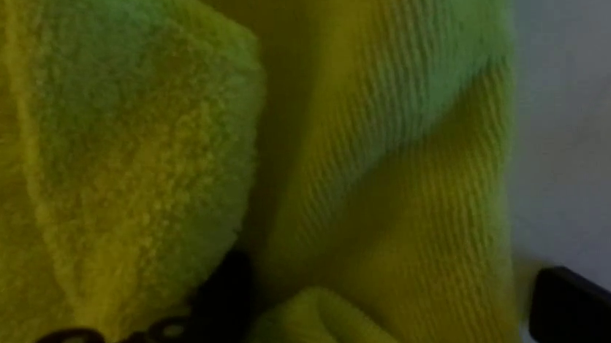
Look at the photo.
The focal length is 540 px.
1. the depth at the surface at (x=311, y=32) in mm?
126
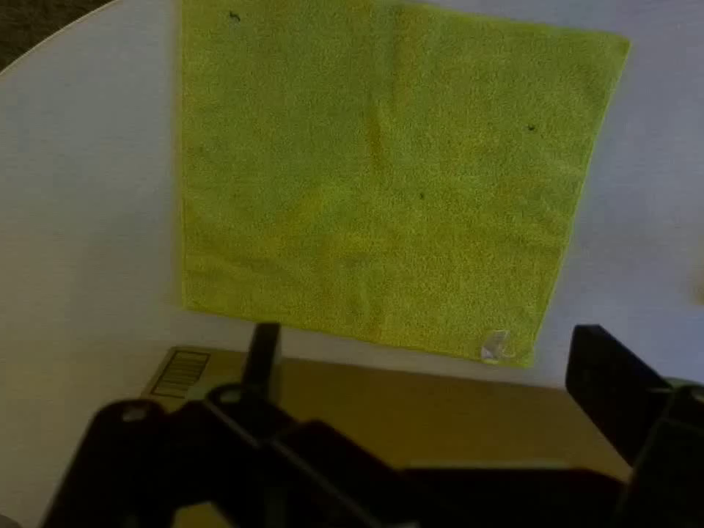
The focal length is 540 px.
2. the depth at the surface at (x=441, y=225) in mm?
512
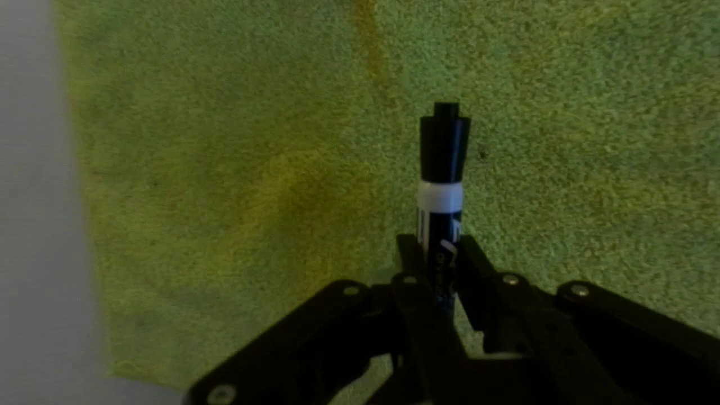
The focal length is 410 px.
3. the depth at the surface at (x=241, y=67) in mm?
204
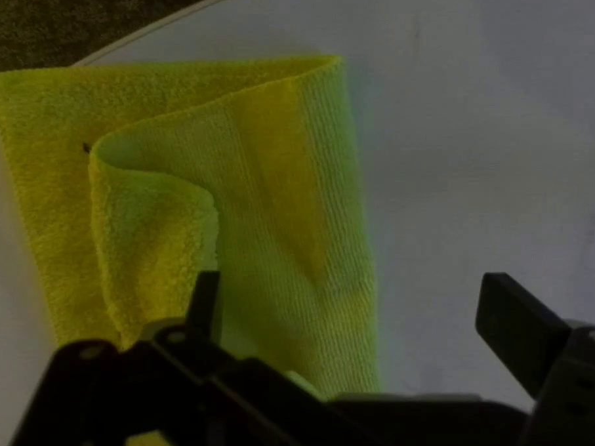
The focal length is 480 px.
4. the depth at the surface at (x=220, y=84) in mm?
190
